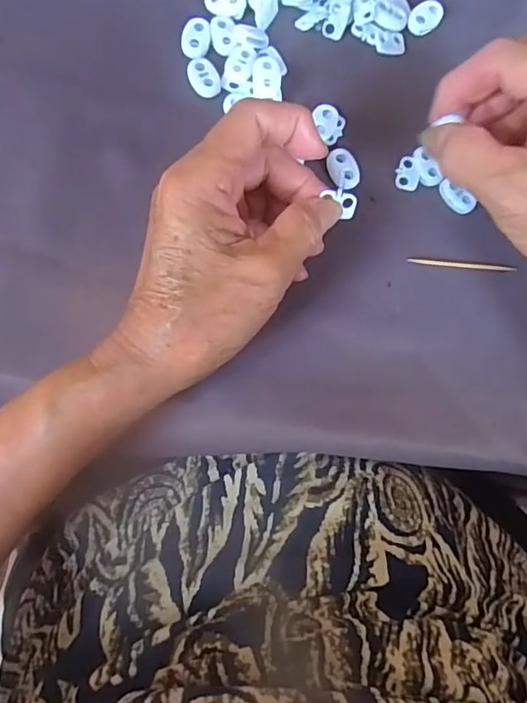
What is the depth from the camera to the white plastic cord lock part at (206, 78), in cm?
28.1
